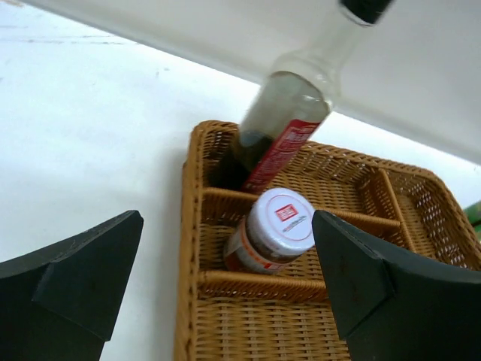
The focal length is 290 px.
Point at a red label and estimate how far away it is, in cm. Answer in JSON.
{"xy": [297, 131], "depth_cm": 24.7}
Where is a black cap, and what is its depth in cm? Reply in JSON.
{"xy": [366, 13], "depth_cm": 18.6}
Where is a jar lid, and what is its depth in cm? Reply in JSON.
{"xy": [281, 214], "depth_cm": 25.0}
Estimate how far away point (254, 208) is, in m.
0.253
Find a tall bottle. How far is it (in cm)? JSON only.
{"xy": [299, 93], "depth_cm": 23.1}
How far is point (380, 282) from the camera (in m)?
0.080
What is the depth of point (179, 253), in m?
0.261
